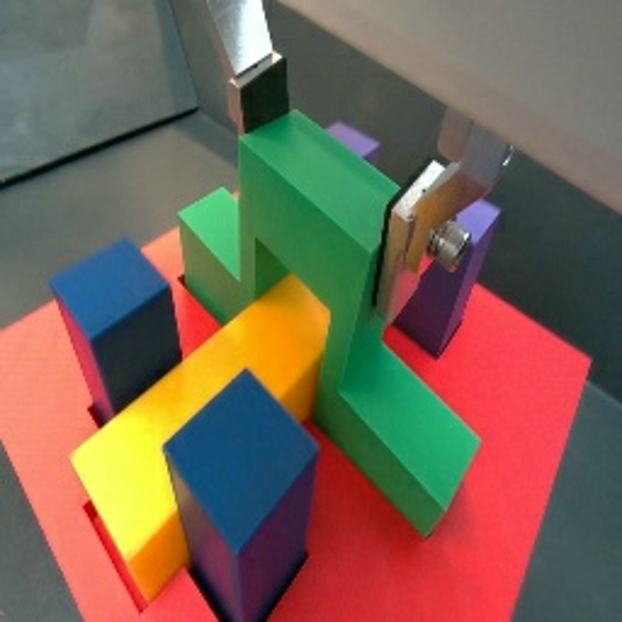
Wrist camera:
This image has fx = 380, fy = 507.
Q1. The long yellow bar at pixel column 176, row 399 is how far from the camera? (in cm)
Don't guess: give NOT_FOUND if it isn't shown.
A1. 13.9 cm

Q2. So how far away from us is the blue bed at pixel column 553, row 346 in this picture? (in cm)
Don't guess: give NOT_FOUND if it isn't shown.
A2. NOT_FOUND

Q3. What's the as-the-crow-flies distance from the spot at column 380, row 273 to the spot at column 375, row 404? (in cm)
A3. 4.6 cm

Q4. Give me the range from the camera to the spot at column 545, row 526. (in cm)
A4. 21.0 cm

